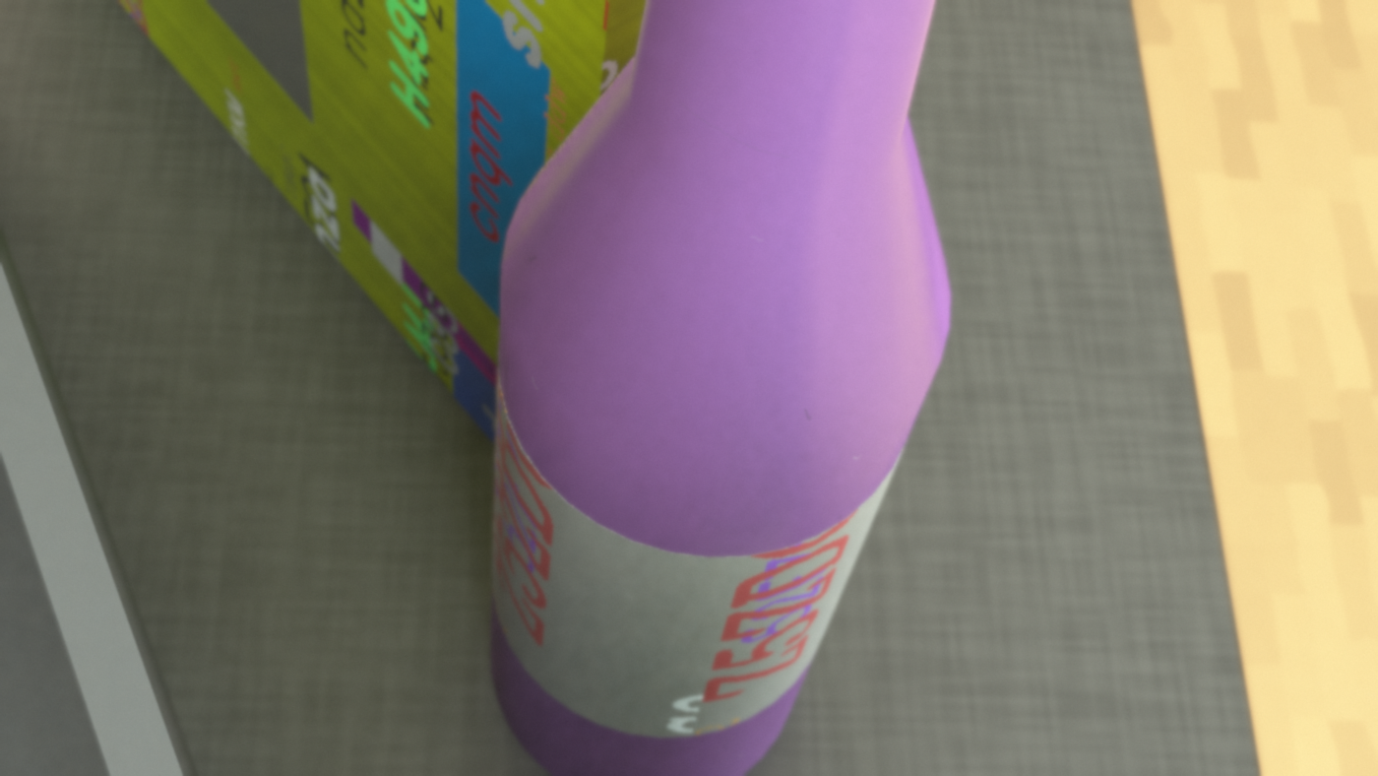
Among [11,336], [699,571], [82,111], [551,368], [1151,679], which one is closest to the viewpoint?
[11,336]

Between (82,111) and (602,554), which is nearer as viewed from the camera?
(602,554)

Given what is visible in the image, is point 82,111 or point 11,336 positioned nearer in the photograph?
point 11,336

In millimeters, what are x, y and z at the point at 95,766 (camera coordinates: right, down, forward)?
(-108, 69, 356)

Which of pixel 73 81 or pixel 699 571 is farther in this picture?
pixel 73 81

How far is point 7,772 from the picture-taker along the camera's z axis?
0.354 metres

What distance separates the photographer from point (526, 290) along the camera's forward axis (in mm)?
248

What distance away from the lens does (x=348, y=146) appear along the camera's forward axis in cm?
36.8

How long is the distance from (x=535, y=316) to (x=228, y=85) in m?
0.188

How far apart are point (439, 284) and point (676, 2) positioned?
0.178 meters

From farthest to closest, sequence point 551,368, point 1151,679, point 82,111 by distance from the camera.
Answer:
point 82,111 > point 1151,679 > point 551,368

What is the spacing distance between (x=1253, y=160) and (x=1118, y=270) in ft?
3.117

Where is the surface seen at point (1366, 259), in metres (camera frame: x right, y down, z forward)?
(0.451, -0.085, 1.300)

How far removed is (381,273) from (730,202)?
0.626 ft

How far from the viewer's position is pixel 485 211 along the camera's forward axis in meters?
0.329

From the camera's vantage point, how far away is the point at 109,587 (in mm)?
197

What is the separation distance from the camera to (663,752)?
0.338 meters

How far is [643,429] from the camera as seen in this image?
242 millimetres

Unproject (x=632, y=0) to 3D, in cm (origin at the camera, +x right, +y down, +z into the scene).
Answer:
(-0.7, -5.1, 25.6)

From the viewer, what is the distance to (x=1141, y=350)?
425 mm

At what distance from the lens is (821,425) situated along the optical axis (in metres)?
0.242

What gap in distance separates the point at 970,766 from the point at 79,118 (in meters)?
0.234

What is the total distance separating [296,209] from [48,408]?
218 millimetres
